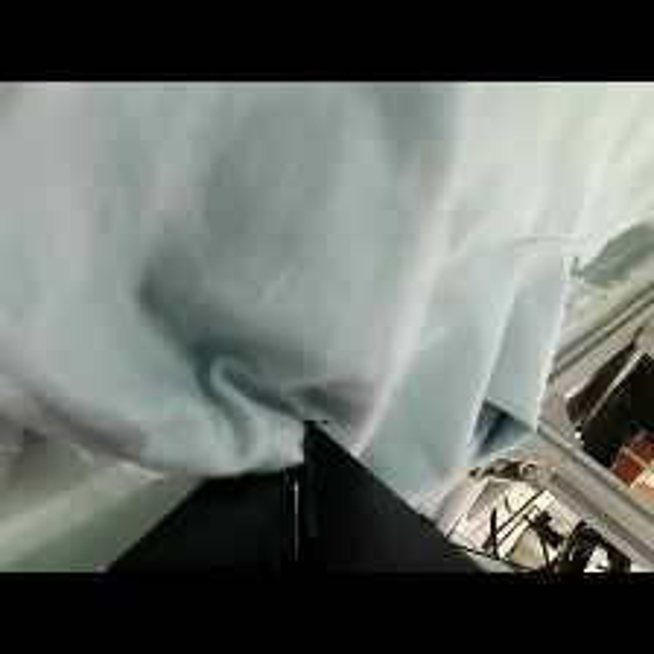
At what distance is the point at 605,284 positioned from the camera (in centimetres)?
37.8

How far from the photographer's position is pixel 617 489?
340 mm

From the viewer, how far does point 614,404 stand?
1.841 feet

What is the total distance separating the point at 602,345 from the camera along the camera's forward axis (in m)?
0.434

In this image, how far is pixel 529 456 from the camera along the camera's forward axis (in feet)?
1.123

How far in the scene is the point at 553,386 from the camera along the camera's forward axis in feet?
1.276

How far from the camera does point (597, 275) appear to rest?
0.352 m

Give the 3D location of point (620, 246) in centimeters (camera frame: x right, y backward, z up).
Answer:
(15.7, -34.9, 4.6)

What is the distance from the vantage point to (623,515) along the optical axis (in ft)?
1.098

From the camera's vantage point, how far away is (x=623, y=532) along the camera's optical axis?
0.336 metres
